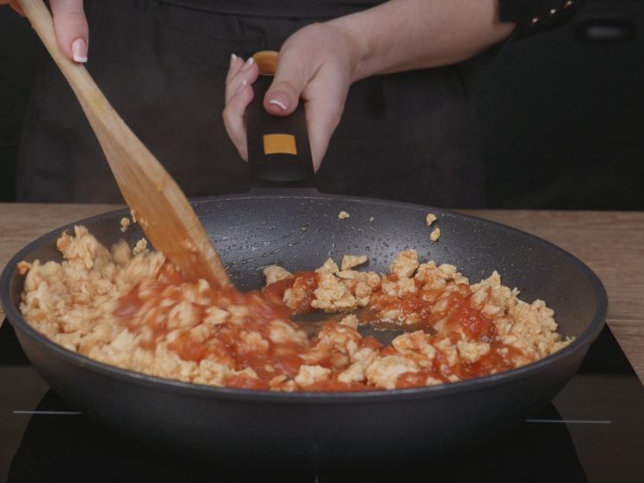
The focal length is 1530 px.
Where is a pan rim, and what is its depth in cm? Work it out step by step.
Location: (305, 398)
Edge pixels: (3, 311), (603, 324)
Size in the image = √((603 - 3)² + (324 - 311)²) = 600 px
Actual size ≈ 27.4 cm
Depth = focal length · actual size / size in the image = 1530 · 27.4 / 600 = 69.9 cm
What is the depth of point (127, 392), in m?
0.71
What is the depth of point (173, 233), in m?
0.87
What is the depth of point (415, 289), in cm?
93.9
